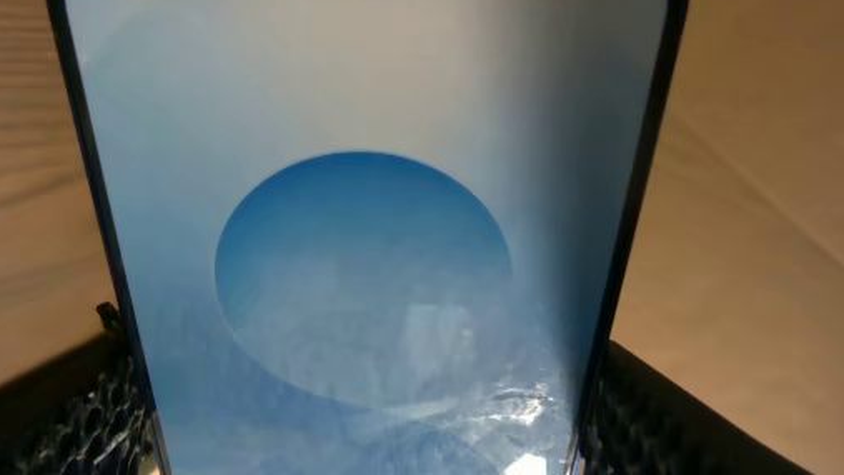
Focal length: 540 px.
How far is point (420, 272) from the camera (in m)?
0.077
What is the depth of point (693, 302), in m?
0.804
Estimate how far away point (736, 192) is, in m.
0.756
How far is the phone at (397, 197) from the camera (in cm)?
7.4
